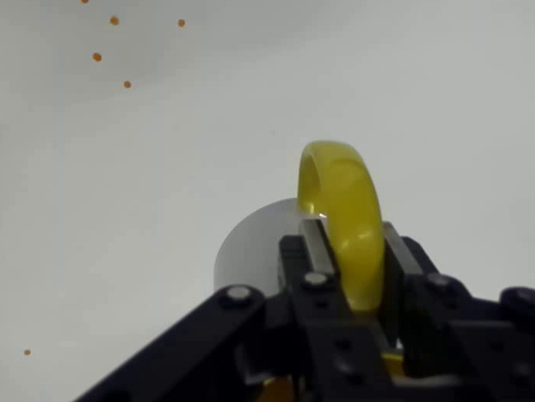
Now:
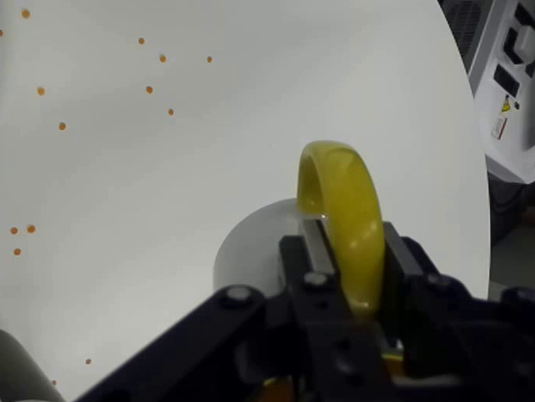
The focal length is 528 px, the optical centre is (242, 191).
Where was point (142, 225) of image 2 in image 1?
[90, 212]
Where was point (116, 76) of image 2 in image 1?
[52, 40]
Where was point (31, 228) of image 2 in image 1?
out of view
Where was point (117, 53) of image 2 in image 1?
[53, 13]
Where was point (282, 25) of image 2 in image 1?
out of view
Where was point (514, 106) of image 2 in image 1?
out of view
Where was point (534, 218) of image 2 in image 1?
out of view
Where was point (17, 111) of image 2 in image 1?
out of view
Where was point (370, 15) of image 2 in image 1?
out of view
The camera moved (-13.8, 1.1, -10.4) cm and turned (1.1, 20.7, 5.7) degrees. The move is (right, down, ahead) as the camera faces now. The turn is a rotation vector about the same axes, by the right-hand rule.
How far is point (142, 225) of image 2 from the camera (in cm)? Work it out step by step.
Match in image 1: (90, 212)
Lens distortion: small
Without the rotation = (90, 212) rotated by (-1.1, -20.7, -5.7) degrees = (-148, 256)
Disparity in x = -148 - 142 = -290 px
Pixels from centre = -148 - 242 = -390 px
Depth = (focal length * move right - pixels from centre * move ahead) / disparity = (528 * (-13.8) - (-390) * (-10.4)) / (-290) = (-7286.4 - 4056) / (-290) = -11342.4 / (-290) = 39.1 cm
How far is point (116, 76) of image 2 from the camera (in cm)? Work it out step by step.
Match in image 1: (52, 40)
Lens distortion: small
Without the rotation = (52, 40) rotated by (-1.1, -20.7, -5.7) degrees = (-225, 51)
Disparity in x = -225 - 116 = -341 px
Pixels from centre = -225 - 242 = -467 px
Depth = (focal length * move right - pixels from centre * move ahead) / disparity = (528 * (-13.8) - (-467) * (-10.4)) / (-341) = (-7286.4 - 4856.8) / (-341) = -12143.2 / (-341) = 35.6 cm
